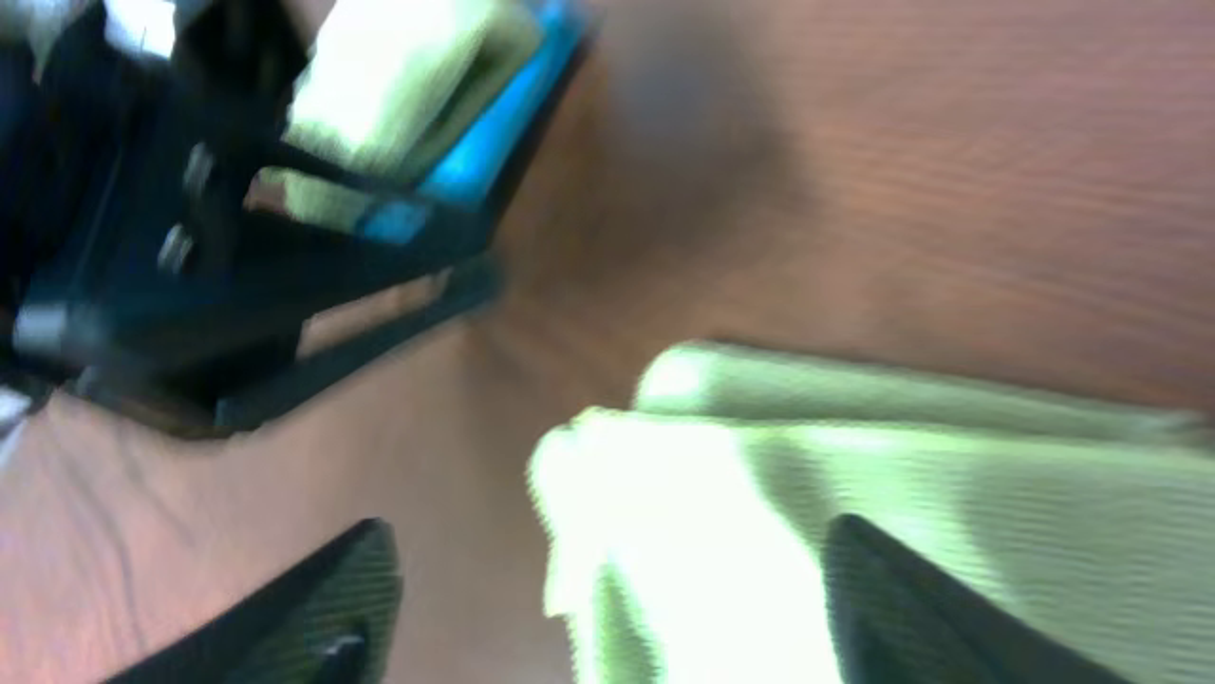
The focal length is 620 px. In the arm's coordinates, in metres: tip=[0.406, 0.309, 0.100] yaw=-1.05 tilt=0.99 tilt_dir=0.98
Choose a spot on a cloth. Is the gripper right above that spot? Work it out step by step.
Cloth: at (1045, 491)
Where the gripper would land: (805, 588)
Gap right in the picture ≈ 0.062 m
Gap up in the picture ≈ 0.022 m
Picture right, in the arm's axes = (cos(yaw), sin(yaw)) = (cos(-1.05), sin(-1.05)) = (0.498, -0.867)
Picture up, in the arm's axes = (-sin(yaw), cos(yaw)) = (0.867, 0.498)
Move = gap right × picture right + gap up × picture up = 0.062 × (0.498, -0.867) + 0.022 × (0.867, 0.498) = (0.050, -0.043) m
Goal = tip + move = (0.406, 0.309) + (0.050, -0.043) = (0.456, 0.266) m
Length of the move = √(0.050² + (-0.043)²) = 0.066 m
Lined up (within 0.02 m)? 0.066 ≥ 0.02, so no
